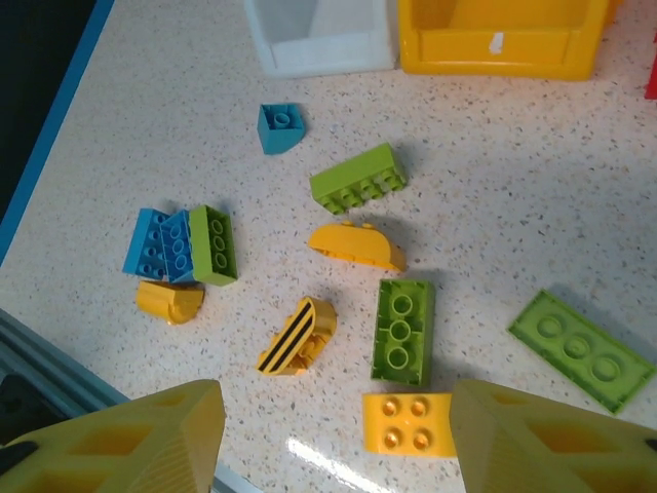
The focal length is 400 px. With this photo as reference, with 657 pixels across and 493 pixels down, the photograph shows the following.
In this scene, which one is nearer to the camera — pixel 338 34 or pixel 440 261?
pixel 440 261

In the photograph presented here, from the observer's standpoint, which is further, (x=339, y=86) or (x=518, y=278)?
(x=339, y=86)

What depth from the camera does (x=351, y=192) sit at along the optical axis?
285mm

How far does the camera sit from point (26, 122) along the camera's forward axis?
0.600 meters

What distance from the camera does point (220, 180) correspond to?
1.267 ft

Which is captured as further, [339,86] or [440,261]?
[339,86]

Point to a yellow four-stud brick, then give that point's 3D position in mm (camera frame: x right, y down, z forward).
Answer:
(410, 422), at (43, 92, 214)

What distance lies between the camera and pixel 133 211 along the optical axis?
43.6cm

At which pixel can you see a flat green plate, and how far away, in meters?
(580, 349), 0.212 meters

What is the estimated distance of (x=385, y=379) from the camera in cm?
24.1

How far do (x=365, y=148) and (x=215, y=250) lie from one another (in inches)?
5.90

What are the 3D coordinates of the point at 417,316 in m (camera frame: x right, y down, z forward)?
(0.054, 0.041, 0.250)

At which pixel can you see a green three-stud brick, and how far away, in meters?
(401, 331), 0.251 meters

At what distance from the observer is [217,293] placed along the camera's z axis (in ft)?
1.151

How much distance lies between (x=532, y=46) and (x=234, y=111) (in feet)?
0.896

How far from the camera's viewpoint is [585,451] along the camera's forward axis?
6.8 cm

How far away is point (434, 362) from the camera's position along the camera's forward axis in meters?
0.253

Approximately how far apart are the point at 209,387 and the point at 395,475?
207mm

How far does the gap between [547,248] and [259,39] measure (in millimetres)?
273

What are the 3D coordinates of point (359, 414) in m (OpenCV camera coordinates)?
(0.020, 0.109, 0.267)
